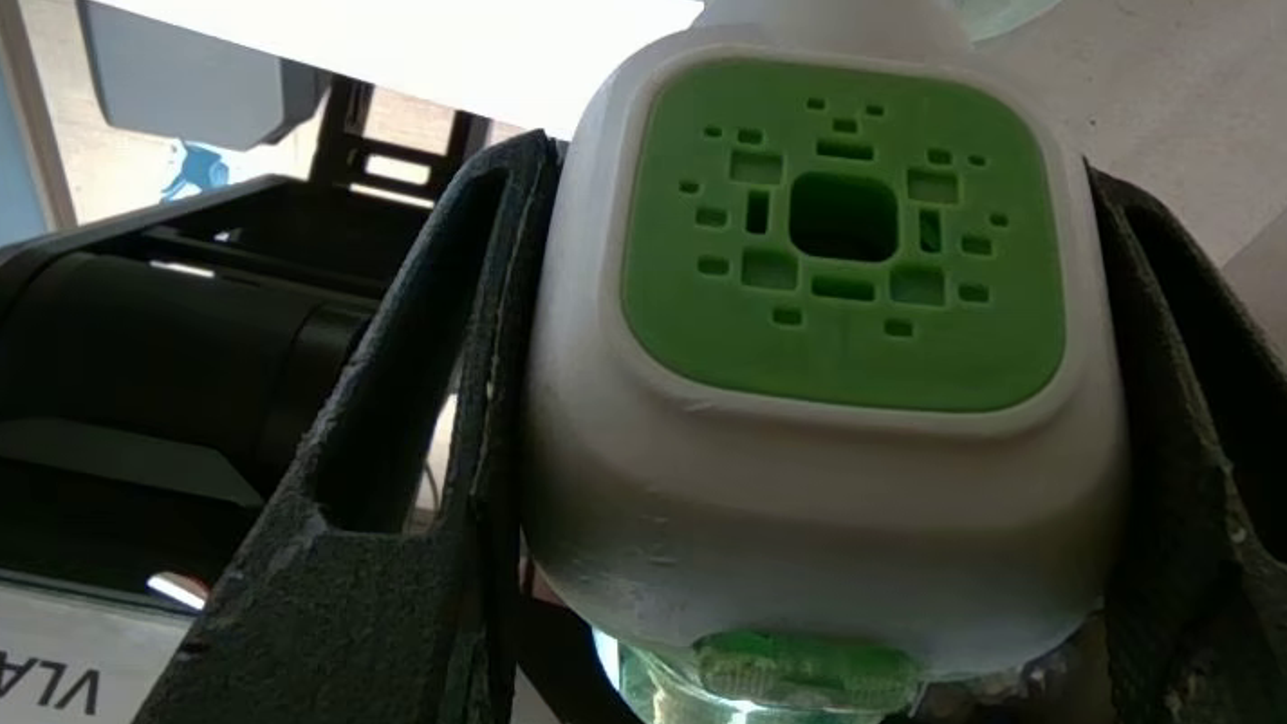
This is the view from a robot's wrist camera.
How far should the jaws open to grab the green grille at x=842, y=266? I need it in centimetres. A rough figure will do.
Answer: 4 cm
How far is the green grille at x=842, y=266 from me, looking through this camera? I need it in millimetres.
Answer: 102 mm
